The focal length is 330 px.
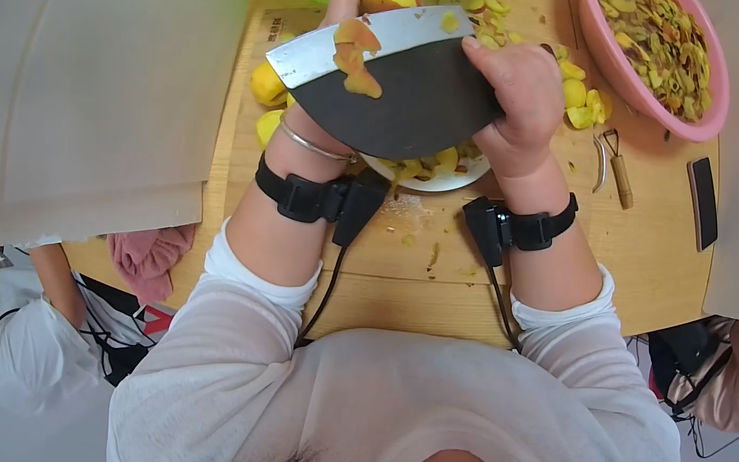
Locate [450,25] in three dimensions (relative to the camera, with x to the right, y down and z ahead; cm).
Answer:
(5.5, -14.2, 18.8)

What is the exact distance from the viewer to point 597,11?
24.3 cm

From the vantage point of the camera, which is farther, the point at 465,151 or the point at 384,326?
the point at 384,326

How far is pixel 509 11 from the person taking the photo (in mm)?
340

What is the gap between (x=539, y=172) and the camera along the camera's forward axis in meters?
0.25

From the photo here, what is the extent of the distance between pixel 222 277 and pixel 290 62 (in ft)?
0.66

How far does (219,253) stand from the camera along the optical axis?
0.901 feet

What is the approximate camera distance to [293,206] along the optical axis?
24.9 cm

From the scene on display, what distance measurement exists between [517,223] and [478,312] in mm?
135

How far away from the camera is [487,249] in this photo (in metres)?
0.31

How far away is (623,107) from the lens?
0.34m

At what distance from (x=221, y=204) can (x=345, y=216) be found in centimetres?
19.2

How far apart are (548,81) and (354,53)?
14.7cm

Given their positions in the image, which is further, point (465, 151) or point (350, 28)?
point (465, 151)

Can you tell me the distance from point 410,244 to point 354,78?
22.2 centimetres

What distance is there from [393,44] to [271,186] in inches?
5.65

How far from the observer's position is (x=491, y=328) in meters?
0.37

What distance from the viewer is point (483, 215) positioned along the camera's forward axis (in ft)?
0.99

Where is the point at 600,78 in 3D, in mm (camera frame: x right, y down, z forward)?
(320, -205, 329)

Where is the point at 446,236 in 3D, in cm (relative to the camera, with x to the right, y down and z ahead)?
(8.3, 0.7, 34.8)

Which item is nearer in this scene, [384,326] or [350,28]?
[350,28]
